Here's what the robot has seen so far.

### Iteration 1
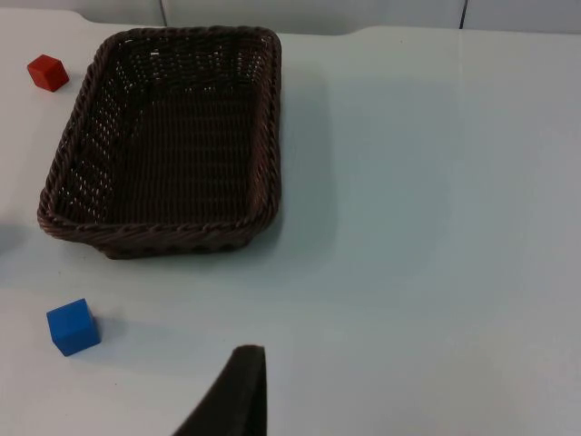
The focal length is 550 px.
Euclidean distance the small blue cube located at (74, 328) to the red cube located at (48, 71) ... 35.6 cm

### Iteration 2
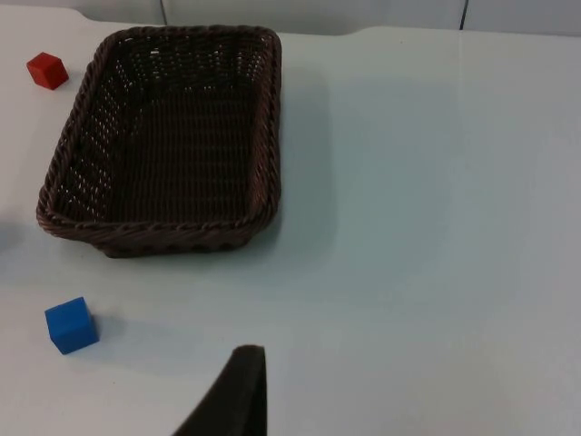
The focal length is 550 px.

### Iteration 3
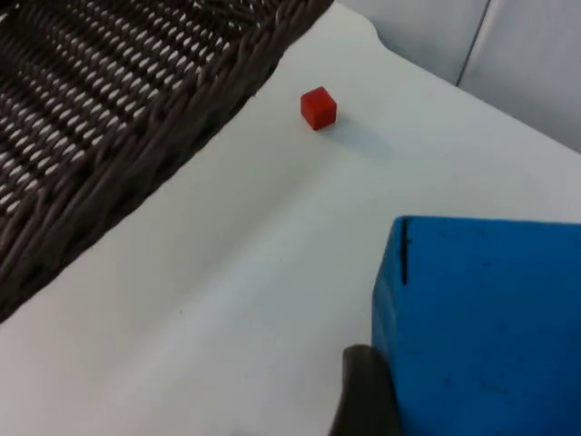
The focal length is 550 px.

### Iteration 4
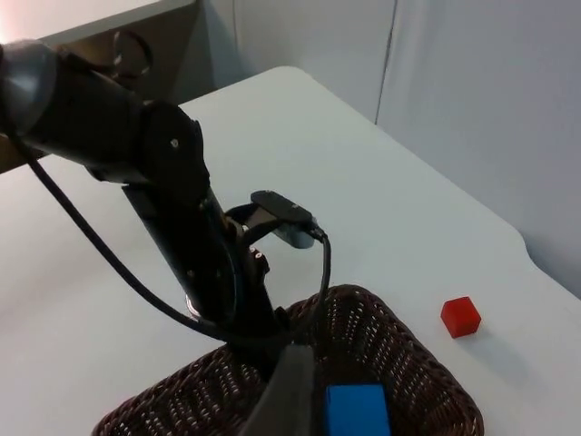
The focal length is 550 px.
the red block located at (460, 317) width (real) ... 3.6 cm
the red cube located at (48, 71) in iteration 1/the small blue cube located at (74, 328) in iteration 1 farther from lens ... The red cube
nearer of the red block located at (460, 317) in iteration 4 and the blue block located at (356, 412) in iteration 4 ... The blue block
